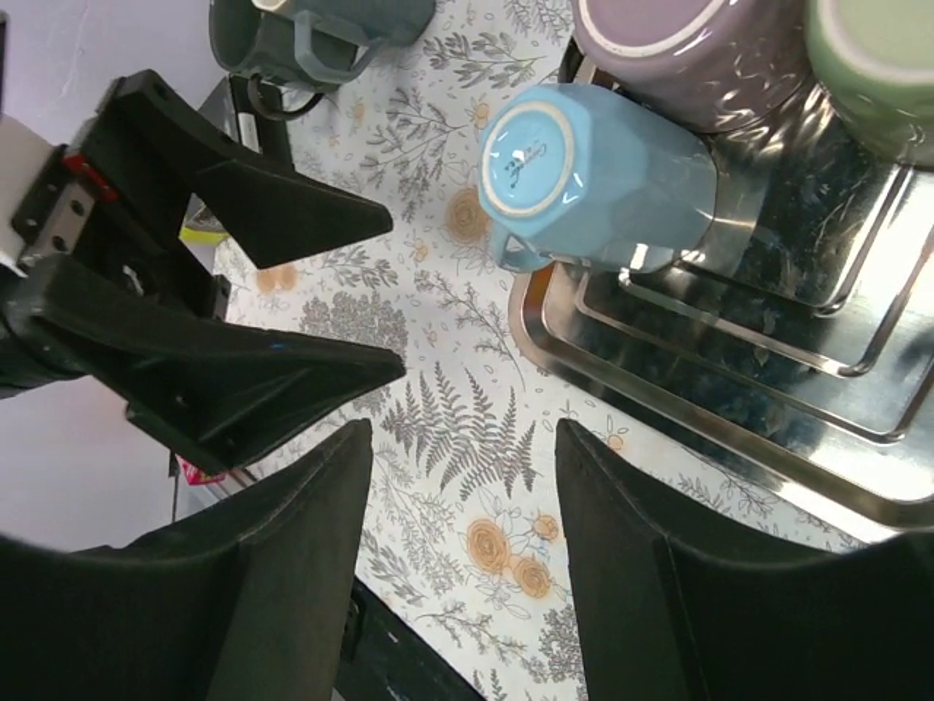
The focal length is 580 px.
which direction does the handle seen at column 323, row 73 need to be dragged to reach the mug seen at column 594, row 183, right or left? right
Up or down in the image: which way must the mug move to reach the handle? up
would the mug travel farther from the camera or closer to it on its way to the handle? farther
